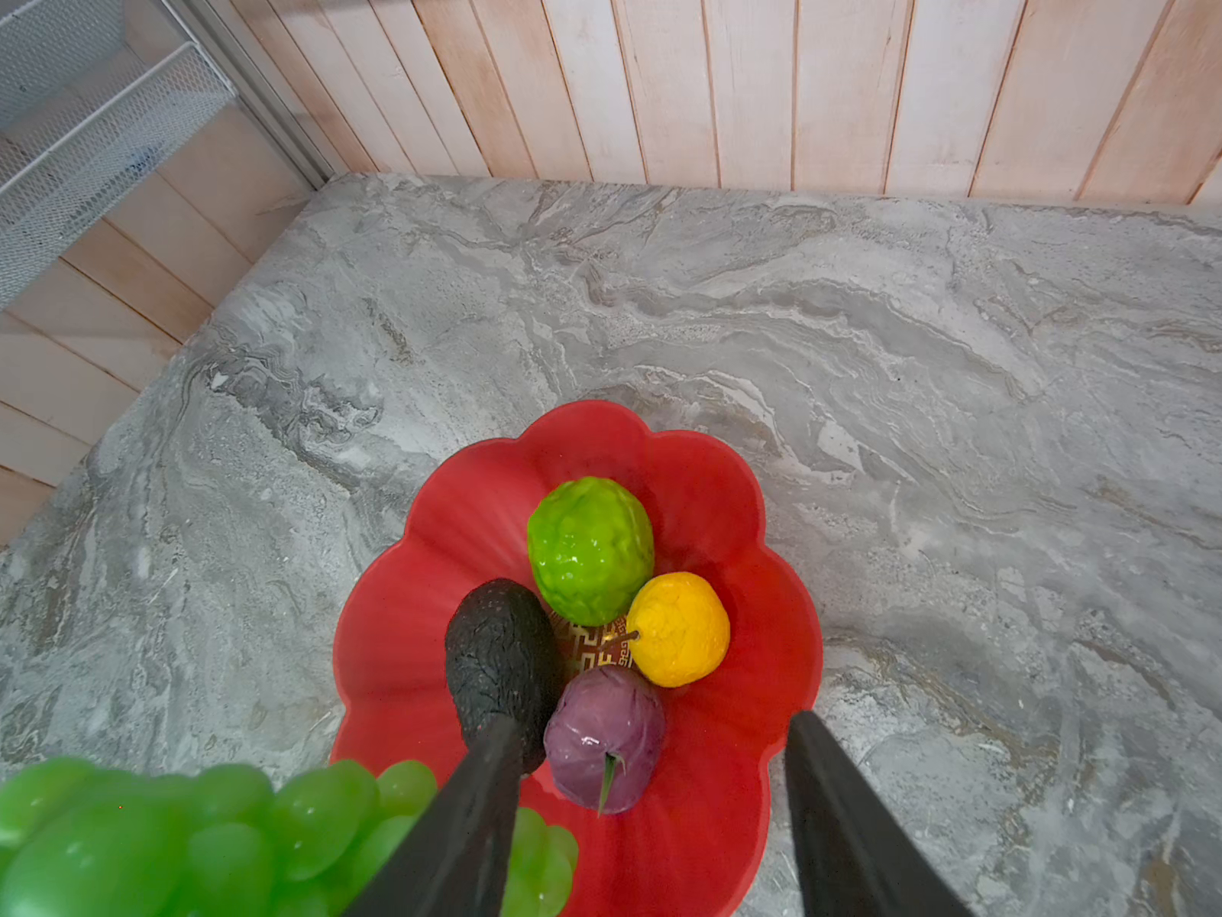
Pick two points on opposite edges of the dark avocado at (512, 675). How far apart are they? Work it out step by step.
Physical size: about 5.5 cm
Edges: (450, 693), (561, 662)
Apparent size = sqrt((561 - 450)^2 + (693 - 662)^2) = 115 px
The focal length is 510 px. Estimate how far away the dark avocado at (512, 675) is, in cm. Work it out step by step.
Distance from the camera = focal length * physical size / apparent size = 510 * 5.5 / 115 = 24.4 cm
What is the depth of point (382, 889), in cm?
6.0
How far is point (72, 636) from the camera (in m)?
0.403
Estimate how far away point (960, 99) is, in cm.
36.7
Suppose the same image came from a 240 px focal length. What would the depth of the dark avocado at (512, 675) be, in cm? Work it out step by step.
Distance from the camera = focal length * physical size / apparent size = 240 * 5.5 / 115 = 11.5 cm
